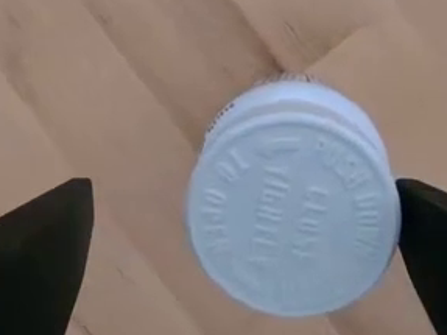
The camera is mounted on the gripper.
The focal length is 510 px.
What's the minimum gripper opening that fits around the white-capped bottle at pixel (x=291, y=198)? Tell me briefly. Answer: Best guess: 4.1 cm.
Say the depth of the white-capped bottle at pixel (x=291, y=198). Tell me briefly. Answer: 9.7 cm or so.
